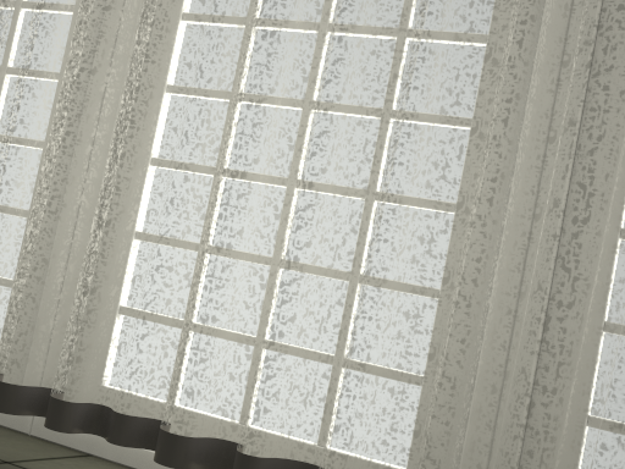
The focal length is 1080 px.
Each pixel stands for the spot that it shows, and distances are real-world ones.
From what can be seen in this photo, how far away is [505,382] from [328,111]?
1.73 ft

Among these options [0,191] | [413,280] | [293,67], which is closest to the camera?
[413,280]

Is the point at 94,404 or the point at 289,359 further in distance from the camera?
the point at 94,404

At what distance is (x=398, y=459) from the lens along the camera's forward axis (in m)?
1.82

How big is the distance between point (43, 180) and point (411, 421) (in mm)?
831

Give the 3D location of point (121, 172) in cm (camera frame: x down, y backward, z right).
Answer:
(-11, -198, -35)

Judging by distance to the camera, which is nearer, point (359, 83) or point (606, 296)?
point (606, 296)

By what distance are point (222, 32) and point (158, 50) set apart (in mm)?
126

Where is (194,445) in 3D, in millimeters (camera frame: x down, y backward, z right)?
(365, -1876, -205)

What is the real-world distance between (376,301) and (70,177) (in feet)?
2.19

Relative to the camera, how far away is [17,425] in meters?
2.41

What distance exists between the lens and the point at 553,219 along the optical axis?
1.70m

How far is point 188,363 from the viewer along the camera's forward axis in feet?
6.12

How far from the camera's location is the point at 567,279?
1.66 m

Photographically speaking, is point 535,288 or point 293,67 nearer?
point 535,288

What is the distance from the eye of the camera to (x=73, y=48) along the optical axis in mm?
2073

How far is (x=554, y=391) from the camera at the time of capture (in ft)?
5.41

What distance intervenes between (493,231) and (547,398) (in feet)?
0.87

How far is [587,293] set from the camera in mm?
1663

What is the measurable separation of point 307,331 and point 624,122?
0.61m

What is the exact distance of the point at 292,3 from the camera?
1.91m

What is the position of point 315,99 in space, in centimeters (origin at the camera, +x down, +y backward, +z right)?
(-24, -195, 1)

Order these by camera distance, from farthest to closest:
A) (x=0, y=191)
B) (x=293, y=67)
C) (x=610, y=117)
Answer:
(x=0, y=191), (x=293, y=67), (x=610, y=117)
